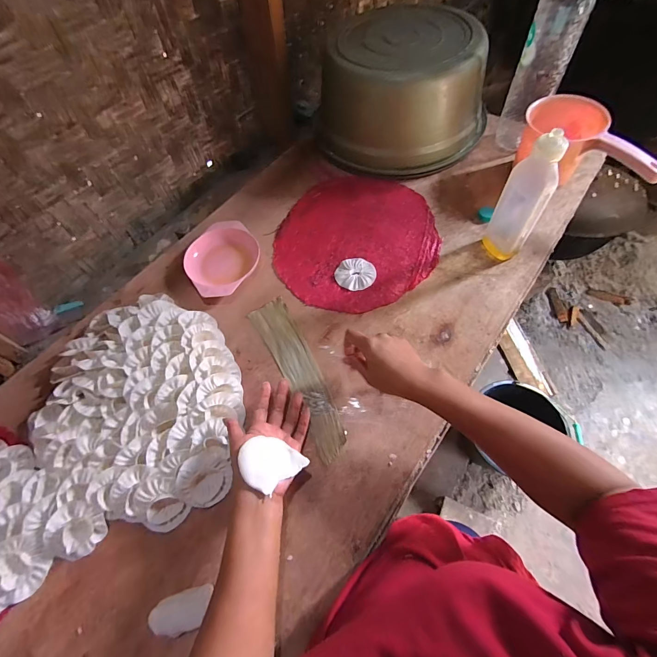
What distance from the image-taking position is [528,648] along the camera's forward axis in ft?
0.679

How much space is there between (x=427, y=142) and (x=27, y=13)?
73.0 centimetres

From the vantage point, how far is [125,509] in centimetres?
47.0

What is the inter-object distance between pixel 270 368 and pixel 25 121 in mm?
597

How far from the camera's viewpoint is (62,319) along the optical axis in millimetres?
779

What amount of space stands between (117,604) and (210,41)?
102.8cm

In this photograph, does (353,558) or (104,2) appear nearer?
(353,558)

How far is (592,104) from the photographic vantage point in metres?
0.629

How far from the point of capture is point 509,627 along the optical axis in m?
0.223

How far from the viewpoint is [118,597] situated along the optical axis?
43.7 cm

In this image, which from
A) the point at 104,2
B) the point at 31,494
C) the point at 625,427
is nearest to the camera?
the point at 31,494

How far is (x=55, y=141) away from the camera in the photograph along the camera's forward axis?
25.14 inches

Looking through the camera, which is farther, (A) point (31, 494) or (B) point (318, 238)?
(B) point (318, 238)

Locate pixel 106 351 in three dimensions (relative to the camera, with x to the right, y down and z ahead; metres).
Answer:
(-0.378, 0.039, 0.587)

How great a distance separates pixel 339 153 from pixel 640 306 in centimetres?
164.7

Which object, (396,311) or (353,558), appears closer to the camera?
(353,558)

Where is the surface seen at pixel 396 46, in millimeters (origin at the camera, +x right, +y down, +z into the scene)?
(141, -587, 711)

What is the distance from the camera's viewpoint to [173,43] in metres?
0.703

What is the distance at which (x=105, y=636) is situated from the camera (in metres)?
0.415

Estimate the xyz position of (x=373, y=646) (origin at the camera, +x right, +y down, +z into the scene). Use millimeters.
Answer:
(32, 229, 248)

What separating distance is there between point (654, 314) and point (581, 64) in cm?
117.7

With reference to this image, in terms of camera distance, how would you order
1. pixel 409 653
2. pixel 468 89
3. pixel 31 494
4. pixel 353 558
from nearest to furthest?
pixel 409 653 < pixel 353 558 < pixel 31 494 < pixel 468 89

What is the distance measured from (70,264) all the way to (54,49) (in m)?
0.393
